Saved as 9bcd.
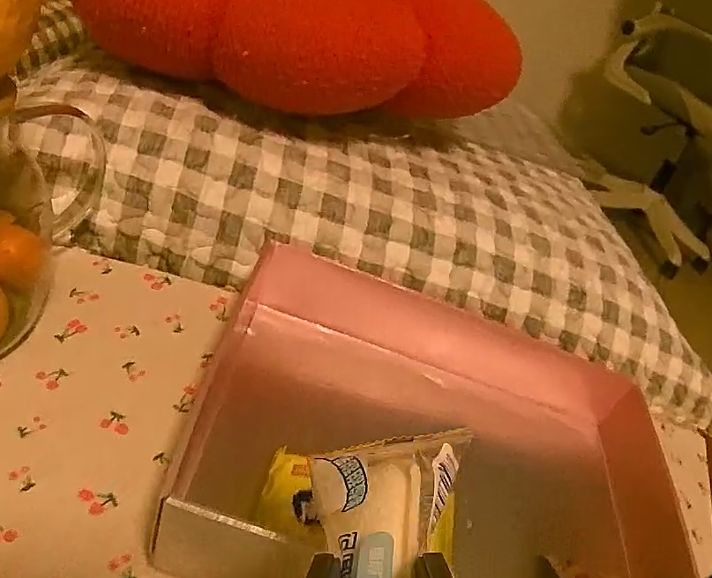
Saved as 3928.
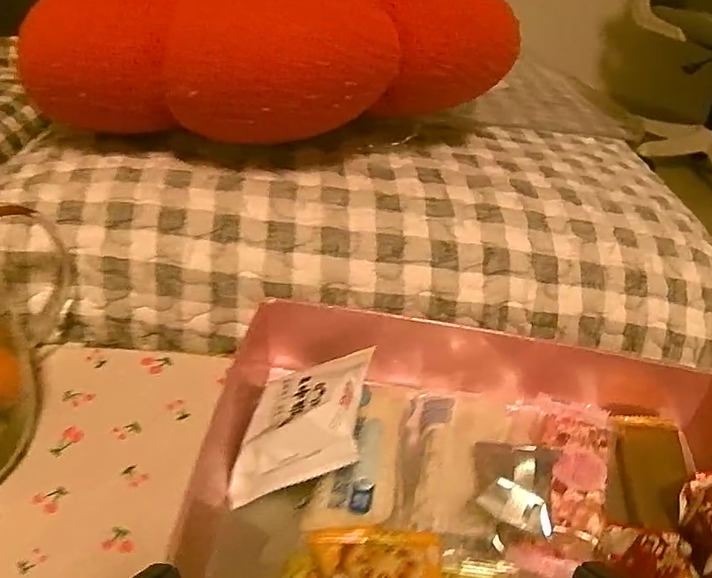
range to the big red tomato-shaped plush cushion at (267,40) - 334 mm
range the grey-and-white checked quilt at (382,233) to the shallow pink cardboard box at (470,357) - 87 mm
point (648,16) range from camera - 1615 mm
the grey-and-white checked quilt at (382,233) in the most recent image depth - 369 mm
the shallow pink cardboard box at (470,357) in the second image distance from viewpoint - 331 mm
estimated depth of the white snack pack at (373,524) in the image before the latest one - 142 mm
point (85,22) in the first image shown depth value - 405 mm
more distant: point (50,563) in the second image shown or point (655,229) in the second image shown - point (655,229) in the second image shown
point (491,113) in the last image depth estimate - 556 mm
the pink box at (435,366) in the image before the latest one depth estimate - 404 mm
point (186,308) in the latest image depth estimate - 352 mm
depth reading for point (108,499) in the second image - 268 mm
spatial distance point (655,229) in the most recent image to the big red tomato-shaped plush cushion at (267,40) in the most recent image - 270 mm
